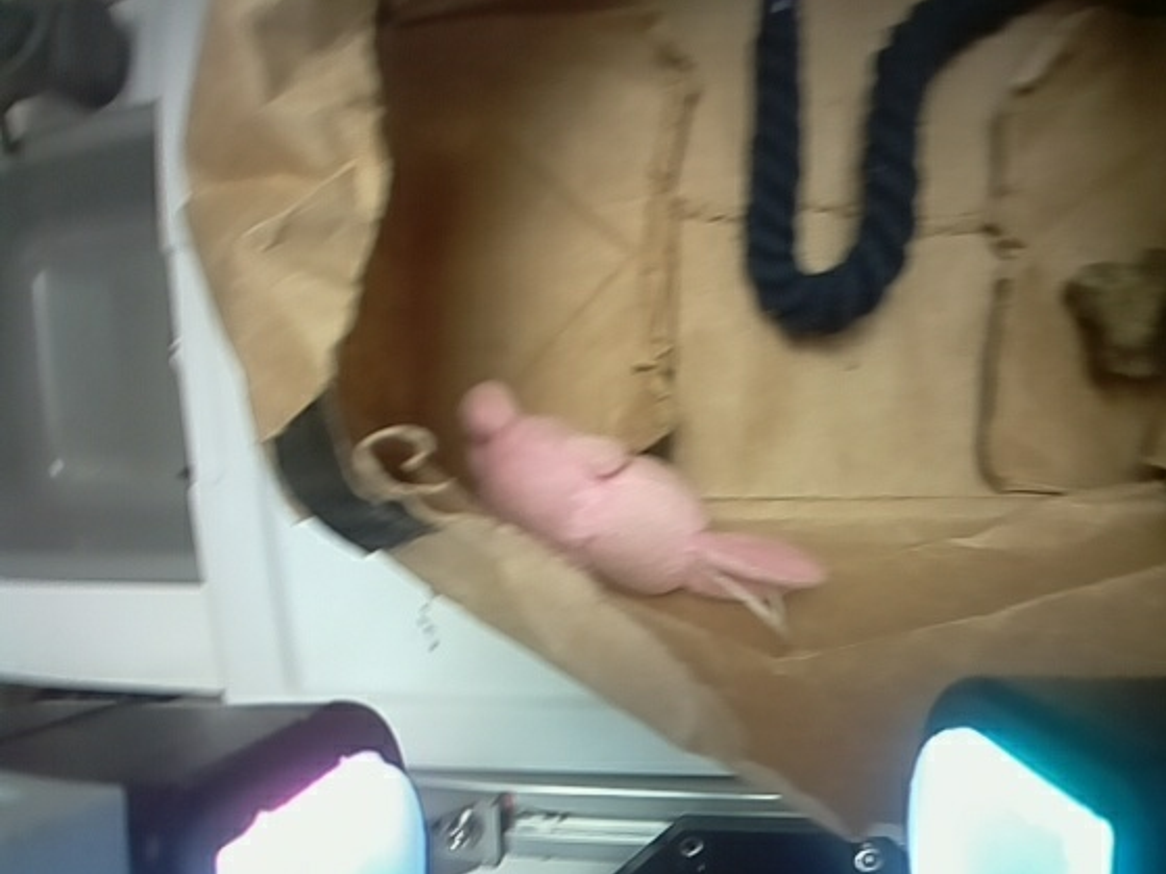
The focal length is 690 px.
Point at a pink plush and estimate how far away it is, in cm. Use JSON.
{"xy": [626, 516], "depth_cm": 17.9}
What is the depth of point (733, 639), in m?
0.169
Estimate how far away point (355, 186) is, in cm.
12.5
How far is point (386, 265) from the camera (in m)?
0.219
